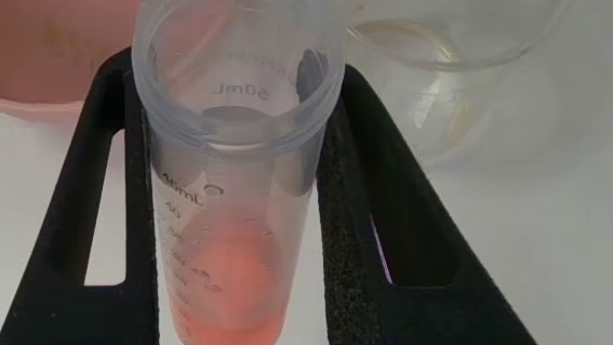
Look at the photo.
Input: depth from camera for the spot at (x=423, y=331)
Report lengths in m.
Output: Approx. 0.077 m.
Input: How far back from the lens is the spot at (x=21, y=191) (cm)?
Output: Approx. 30.9 cm.
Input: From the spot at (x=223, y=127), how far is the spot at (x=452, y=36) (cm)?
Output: Approx. 25.2 cm.
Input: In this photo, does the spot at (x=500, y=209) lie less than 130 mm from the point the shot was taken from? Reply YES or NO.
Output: NO.
